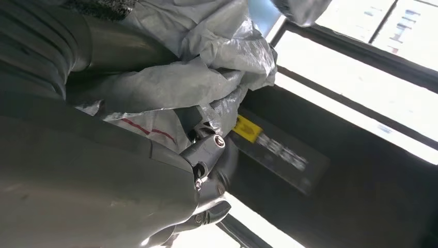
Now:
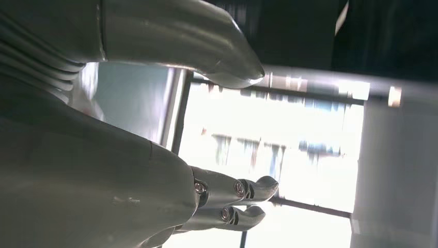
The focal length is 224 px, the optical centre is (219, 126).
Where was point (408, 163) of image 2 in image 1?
out of view
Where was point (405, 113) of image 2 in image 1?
out of view
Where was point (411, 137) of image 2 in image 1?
out of view
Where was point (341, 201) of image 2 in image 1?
out of view
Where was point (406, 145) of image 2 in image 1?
out of view
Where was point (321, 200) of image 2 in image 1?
out of view
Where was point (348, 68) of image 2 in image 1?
out of view
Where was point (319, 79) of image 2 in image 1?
out of view
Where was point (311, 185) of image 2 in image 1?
out of view
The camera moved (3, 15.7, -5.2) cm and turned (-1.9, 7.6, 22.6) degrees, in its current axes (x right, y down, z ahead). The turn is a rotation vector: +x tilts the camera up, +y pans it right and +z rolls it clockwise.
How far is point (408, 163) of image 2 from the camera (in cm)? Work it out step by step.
Match in image 1: out of view, so can't triangulate
Estimated depth ≈ 190.8 cm
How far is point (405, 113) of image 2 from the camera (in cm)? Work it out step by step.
Match in image 1: out of view, so can't triangulate
Estimated depth ≈ 196.6 cm
